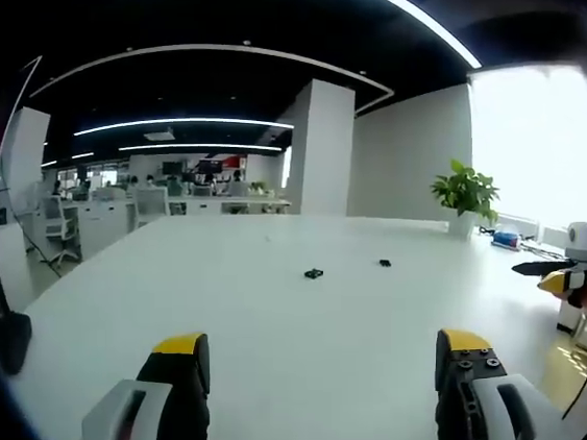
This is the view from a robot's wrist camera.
> Based on this photo, what's the distance between the spot at pixel (263, 342) and the spot at pixel (157, 210), in centimetres?
243.2
> Compared with the white pillar located at (322, 148), is the spot at pixel (360, 417) farther from the camera? (Y/N)
N.
> Between the white table located at (286, 315) and the potted plant located at (463, 195), which is further from where the shot was taken?
potted plant
> What's nearer the camera in this picture, the spot at pixel (157, 210) or the spot at pixel (141, 313)?
spot at pixel (141, 313)
